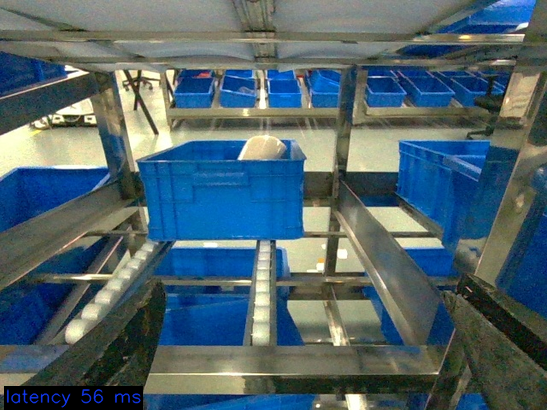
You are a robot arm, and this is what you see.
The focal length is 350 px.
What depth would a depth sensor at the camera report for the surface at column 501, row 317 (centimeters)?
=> About 8.2 centimeters
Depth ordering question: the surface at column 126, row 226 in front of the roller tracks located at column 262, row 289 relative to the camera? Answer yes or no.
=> No
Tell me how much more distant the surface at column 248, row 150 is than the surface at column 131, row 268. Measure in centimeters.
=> About 35.4 centimeters
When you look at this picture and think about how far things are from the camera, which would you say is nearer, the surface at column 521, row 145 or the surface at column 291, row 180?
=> The surface at column 521, row 145
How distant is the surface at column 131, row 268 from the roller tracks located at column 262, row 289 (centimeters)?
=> About 23.1 centimeters
